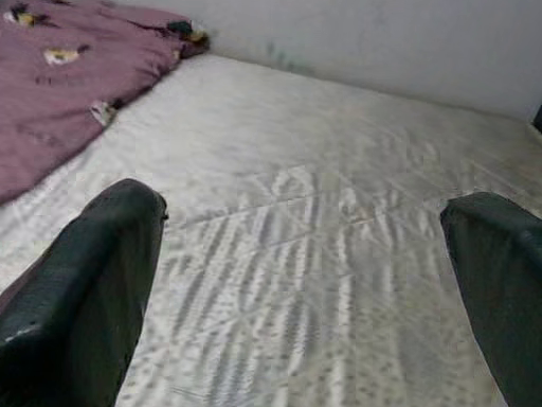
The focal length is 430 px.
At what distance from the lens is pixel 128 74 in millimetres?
1046

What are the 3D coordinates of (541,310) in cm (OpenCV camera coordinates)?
(4.3, 1.7, 6.9)

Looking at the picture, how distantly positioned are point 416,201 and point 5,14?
124.5 centimetres

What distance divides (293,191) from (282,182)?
0.03m

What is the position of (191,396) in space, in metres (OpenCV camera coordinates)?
(-0.084, 0.203, 0.463)

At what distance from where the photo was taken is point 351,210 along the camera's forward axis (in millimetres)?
791

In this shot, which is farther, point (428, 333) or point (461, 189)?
point (461, 189)

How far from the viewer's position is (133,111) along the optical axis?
0.96m

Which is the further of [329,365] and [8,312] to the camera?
[329,365]

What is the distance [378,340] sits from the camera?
0.56m

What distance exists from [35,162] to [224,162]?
0.33 meters

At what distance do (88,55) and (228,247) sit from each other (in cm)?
74.9

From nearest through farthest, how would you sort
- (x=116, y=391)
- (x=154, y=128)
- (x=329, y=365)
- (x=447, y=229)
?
(x=116, y=391) < (x=447, y=229) < (x=329, y=365) < (x=154, y=128)

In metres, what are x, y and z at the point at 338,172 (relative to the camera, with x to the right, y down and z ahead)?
(0.138, -0.064, 0.892)

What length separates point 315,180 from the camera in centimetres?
85.2

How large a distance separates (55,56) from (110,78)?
18.5 cm

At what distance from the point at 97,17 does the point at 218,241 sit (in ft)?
3.17

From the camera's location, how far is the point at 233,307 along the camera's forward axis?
22.34 inches

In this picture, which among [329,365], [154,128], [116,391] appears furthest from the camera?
[154,128]

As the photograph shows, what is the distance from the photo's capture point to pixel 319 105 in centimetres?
116.5

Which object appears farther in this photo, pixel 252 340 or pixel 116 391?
pixel 252 340

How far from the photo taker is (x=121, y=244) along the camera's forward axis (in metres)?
0.07

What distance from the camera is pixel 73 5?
1296 millimetres
